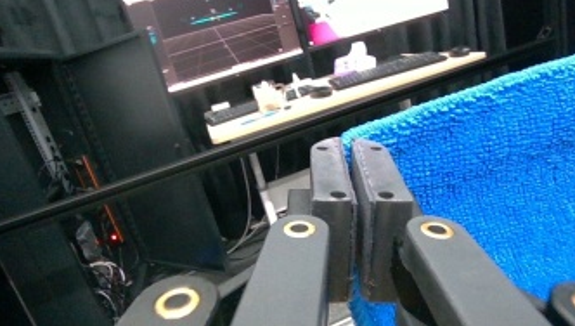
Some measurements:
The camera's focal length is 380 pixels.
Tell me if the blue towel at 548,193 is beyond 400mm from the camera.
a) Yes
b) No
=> b
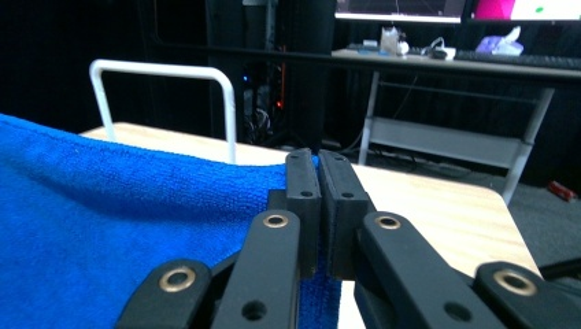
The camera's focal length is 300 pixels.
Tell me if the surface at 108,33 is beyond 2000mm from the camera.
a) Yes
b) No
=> b
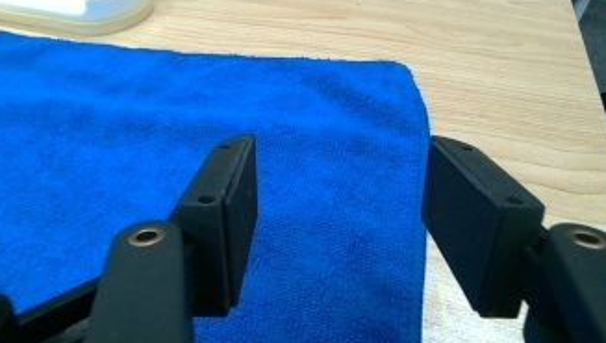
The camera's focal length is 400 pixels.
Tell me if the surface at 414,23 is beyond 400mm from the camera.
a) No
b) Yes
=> a
